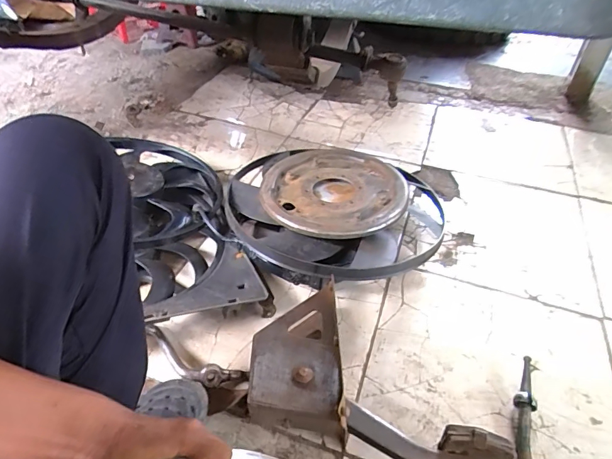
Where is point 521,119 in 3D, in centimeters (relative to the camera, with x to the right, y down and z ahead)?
(62.3, -31.9, 119.2)

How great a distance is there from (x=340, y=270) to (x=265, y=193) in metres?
0.23

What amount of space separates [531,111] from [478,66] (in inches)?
12.83

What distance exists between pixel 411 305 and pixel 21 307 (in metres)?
0.62

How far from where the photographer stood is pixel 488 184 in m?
1.02

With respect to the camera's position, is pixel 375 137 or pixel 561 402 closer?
pixel 561 402

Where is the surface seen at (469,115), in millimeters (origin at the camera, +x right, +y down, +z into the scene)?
(486, -339, 1226)

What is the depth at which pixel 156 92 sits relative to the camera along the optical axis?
1.33 metres

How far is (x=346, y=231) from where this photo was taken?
2.422ft

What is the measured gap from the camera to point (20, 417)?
29.8 cm

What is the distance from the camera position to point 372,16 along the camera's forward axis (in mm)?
466

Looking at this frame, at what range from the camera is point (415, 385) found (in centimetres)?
66.4

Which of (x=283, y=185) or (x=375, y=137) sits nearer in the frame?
(x=283, y=185)

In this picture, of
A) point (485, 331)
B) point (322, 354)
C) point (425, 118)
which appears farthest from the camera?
point (425, 118)

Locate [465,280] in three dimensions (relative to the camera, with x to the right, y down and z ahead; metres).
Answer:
(0.319, 0.101, 0.826)

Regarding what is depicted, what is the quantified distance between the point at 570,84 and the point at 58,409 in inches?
56.29

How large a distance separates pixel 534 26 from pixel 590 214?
26.18 inches

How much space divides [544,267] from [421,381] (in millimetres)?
366

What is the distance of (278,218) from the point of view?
0.79 metres

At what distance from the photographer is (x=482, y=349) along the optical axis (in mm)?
700

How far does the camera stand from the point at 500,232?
35.34 inches

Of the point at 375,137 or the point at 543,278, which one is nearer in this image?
the point at 543,278

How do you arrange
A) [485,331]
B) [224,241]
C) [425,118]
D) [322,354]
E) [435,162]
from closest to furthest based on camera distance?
[322,354], [485,331], [224,241], [435,162], [425,118]
